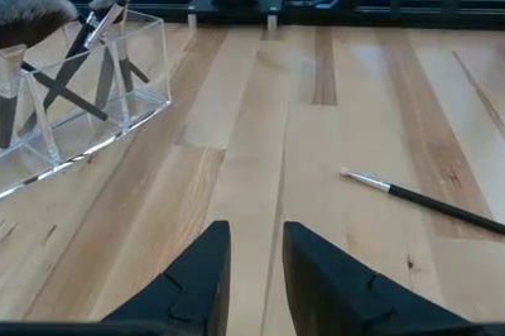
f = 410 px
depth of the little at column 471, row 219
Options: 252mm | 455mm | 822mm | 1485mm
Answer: 252mm
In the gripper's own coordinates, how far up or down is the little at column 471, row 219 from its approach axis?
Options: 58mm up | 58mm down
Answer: 58mm down
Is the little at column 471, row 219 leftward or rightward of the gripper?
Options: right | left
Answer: right
